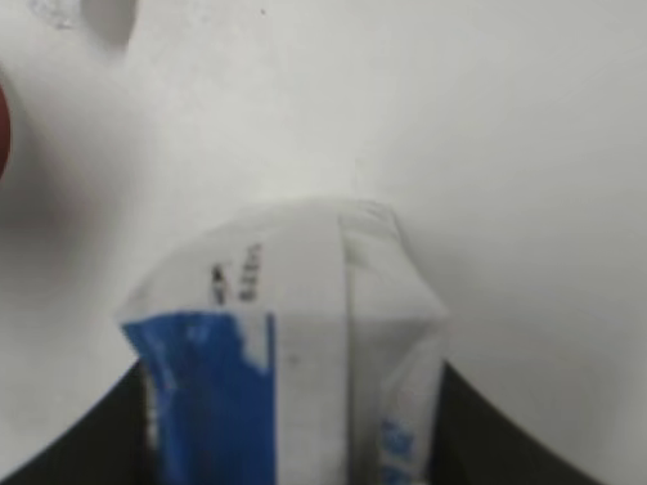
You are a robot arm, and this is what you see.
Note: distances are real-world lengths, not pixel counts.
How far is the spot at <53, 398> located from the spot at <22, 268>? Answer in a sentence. The spot at <53, 398> and the spot at <22, 268> sit about 4.0 centimeters from each other.
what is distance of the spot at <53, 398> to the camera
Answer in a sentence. Relative to the camera, the spot at <53, 398> sits at a depth of 18.4 centimeters.
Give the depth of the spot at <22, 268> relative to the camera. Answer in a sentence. The camera sees the spot at <22, 268> at a depth of 17.9 centimeters.
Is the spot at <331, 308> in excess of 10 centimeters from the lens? No
